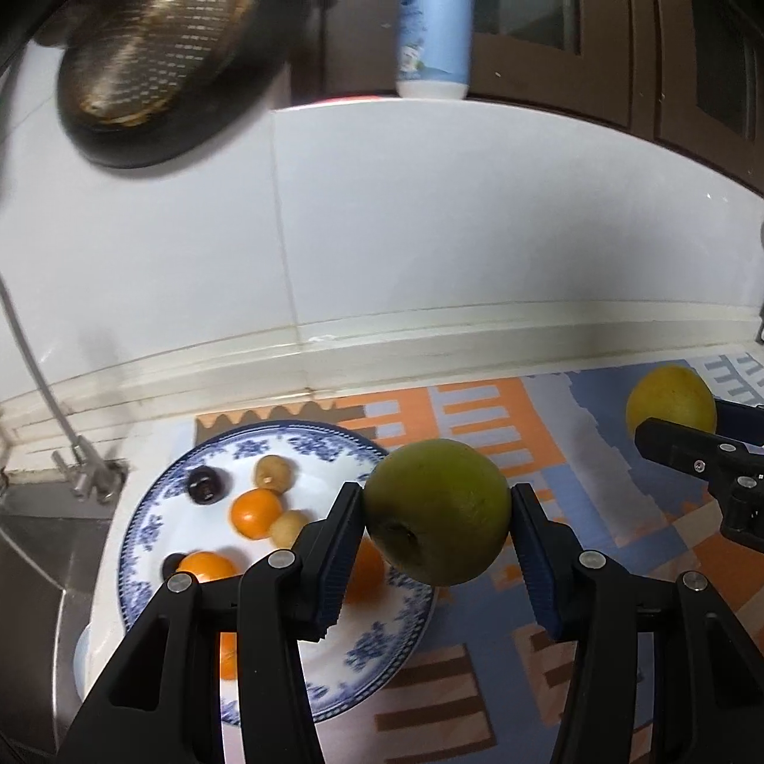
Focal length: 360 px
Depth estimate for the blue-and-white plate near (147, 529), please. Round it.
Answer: about 18cm
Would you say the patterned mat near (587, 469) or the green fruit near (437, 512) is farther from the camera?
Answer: the patterned mat
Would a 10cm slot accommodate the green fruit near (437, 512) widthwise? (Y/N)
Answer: Y
